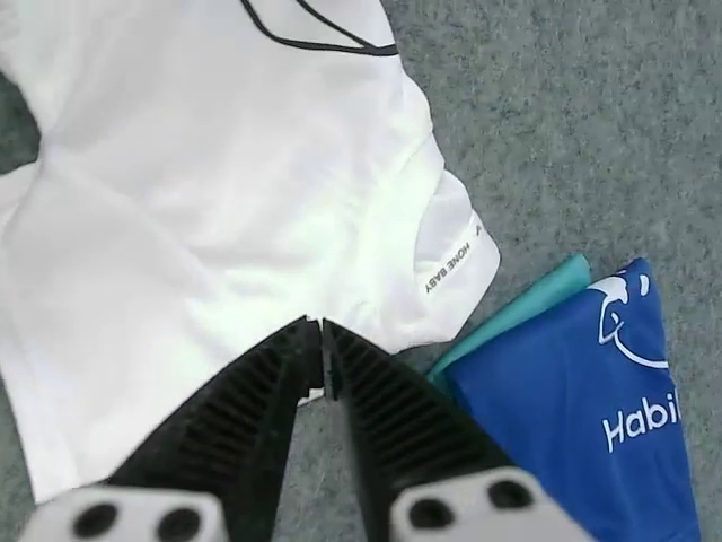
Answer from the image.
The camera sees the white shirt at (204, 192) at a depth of twenty-two centimetres.
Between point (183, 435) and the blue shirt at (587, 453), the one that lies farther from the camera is the blue shirt at (587, 453).
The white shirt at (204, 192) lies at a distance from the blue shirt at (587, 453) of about twenty-four centimetres.
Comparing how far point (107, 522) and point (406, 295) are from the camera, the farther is point (406, 295).
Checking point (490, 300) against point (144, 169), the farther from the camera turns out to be point (490, 300).
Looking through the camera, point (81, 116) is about twenty centimetres away.
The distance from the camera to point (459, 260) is twenty-seven centimetres.
